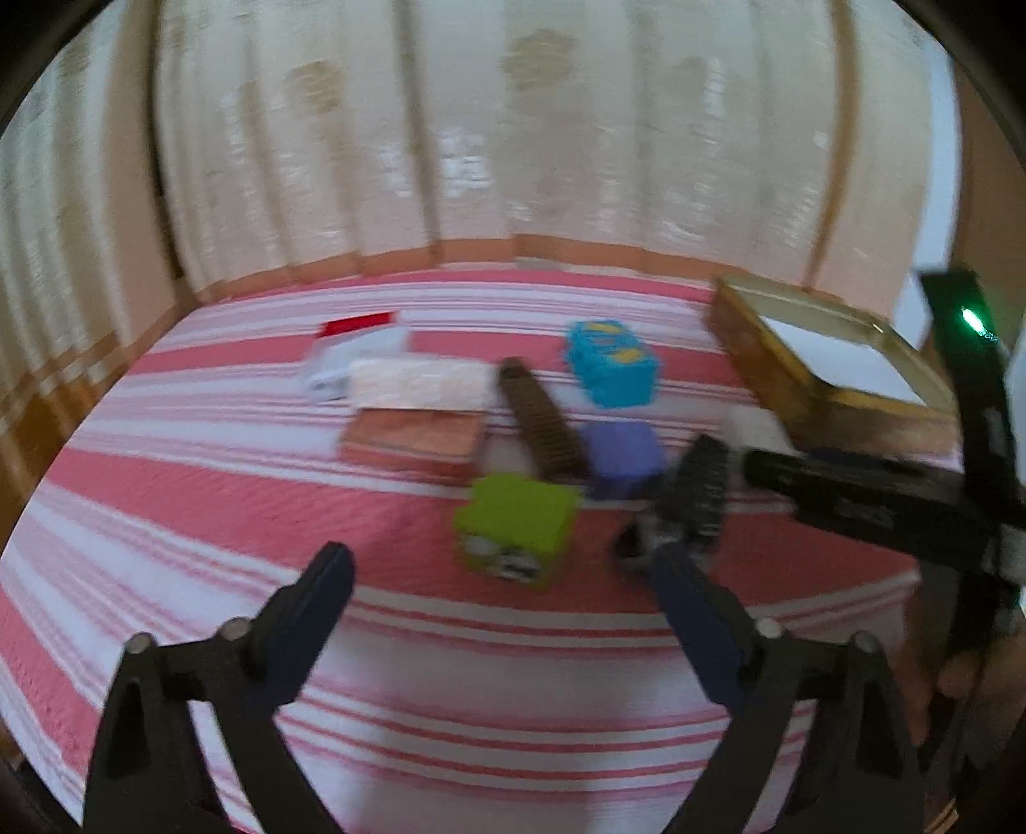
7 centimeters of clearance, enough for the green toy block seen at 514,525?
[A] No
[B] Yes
B
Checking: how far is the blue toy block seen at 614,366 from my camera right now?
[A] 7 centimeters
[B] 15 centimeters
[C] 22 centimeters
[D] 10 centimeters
C
